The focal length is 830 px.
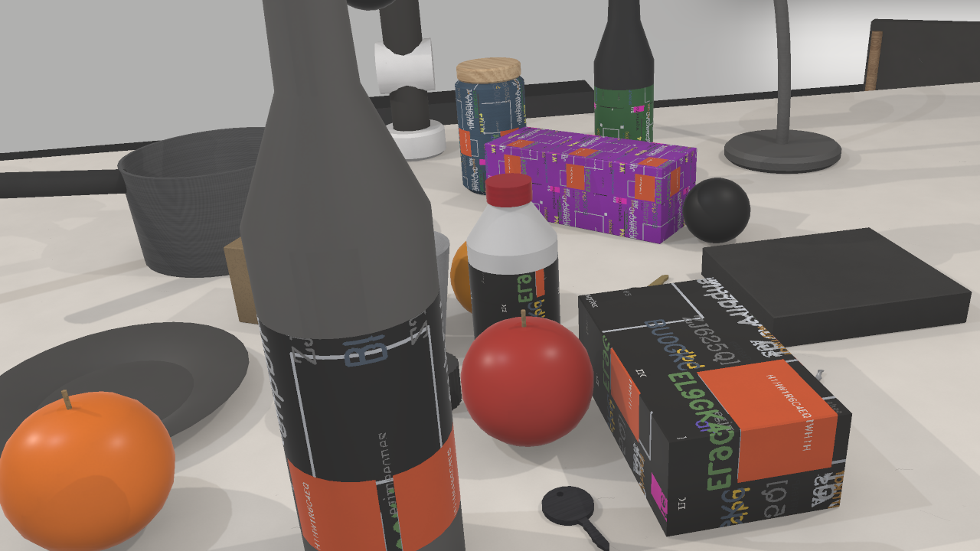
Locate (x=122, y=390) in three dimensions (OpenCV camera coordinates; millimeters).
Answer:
(-254, 79, 575)

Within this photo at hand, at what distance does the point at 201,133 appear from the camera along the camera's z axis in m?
0.859

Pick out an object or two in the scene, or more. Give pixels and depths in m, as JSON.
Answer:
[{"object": "ball", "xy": [717, 210], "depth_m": 0.715}, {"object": "key", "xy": [573, 511], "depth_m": 0.435}]

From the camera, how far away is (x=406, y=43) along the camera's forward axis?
100.0cm

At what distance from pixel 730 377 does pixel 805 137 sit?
2.036ft

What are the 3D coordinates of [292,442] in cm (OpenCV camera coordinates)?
(-8.3, 7.0, 34.8)

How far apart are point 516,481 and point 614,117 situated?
472mm

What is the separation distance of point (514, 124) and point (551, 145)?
8.1 cm

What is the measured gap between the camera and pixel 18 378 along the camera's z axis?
582mm

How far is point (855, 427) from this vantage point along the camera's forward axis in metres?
0.490

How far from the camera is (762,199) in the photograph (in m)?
0.845

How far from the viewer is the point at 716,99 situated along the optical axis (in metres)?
5.135

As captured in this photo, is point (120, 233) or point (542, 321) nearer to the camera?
point (542, 321)

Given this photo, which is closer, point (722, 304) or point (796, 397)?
point (796, 397)

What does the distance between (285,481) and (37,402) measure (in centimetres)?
21.2

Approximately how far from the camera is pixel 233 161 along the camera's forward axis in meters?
0.878

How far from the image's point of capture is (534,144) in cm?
82.3

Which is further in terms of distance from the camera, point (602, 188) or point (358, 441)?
point (602, 188)
